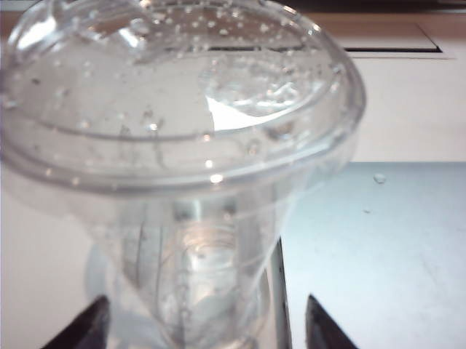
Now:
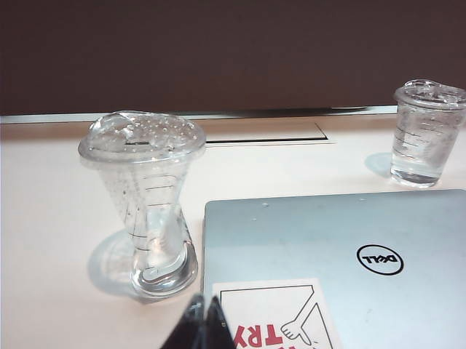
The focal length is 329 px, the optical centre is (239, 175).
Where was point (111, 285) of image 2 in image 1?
[122, 325]
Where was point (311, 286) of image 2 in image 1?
out of view
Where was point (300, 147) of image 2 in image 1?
[402, 64]
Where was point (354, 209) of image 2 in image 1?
out of view
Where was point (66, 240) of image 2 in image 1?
[52, 220]
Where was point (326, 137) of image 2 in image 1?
[439, 49]
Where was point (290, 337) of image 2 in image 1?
out of view
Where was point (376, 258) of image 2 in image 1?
out of view
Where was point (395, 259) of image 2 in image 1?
out of view
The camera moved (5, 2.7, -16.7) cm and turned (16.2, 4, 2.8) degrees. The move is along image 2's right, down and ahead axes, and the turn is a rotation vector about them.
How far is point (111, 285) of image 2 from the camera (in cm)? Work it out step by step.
Match in image 1: (122, 325)
Lens distortion: small
Without the rotation = (122, 325) rotated by (-16.2, -4, -2.8) degrees = (80, 474)
Shift in y = 474 − 285 = 189 px
Pixels from centre = 474 − 175 = 299 px
Depth = (focal length × move down − pixels from centre × move ahead) / shift = (329 × 2.7 − 299 × (-16.7)) / 189 = (888.3 − (-4993.3)) / 189 = 5881.6 / 189 = 31.1 cm
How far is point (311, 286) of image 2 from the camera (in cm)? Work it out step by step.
Match in image 1: out of view, so can't triangulate
Depth by eye ≈ 28.3 cm
